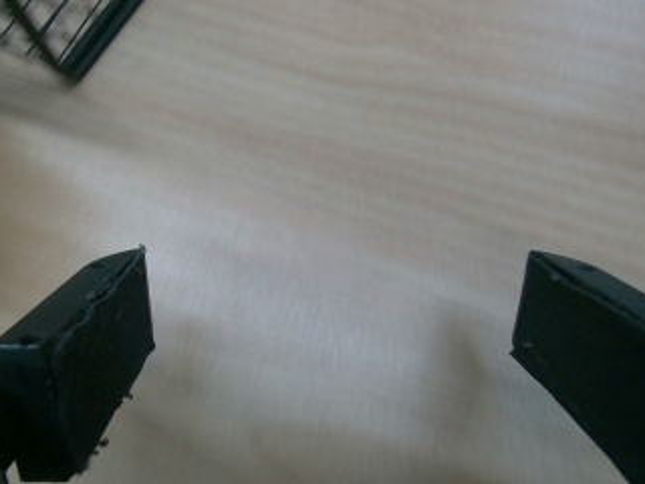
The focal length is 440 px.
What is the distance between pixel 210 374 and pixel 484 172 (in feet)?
0.323

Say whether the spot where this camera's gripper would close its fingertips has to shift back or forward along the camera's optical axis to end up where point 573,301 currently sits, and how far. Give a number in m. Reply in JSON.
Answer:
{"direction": "back", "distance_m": 0.036}

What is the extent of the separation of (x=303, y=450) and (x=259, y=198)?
0.224ft

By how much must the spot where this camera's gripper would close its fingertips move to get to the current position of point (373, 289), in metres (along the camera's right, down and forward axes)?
(0.012, 0.006, 0.007)

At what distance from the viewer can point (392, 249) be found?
12.5 cm

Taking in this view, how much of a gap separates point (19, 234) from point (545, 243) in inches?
5.92

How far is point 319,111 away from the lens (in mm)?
141

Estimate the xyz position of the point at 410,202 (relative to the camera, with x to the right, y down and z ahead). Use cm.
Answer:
(2.6, -1.2, 13.1)

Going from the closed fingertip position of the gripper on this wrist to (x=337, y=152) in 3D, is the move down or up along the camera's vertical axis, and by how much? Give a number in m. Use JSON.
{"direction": "up", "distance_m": 0.034}

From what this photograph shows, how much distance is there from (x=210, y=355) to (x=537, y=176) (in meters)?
0.109

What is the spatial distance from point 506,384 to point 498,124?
0.080 m

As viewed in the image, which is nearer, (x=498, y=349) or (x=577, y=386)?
(x=577, y=386)

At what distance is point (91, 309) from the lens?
0.065 m

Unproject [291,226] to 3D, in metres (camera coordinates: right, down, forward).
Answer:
(-0.009, -0.004, 0.126)

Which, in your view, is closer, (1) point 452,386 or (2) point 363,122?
(1) point 452,386

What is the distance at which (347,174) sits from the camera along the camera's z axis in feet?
0.437

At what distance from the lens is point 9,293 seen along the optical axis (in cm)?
11.3

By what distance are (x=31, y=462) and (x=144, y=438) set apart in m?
0.046

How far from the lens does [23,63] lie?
14.2 cm

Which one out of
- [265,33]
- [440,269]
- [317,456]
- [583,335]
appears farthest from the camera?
[265,33]

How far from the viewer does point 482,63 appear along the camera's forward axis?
0.502ft

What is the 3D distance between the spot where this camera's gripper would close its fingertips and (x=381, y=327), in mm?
22

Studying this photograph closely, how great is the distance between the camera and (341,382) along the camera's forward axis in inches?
4.34

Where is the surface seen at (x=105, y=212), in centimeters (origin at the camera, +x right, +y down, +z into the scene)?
(-6.3, -0.9, 12.3)

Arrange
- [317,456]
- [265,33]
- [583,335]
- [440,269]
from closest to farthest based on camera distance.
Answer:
[583,335]
[317,456]
[440,269]
[265,33]

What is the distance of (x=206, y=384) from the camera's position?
10.7cm
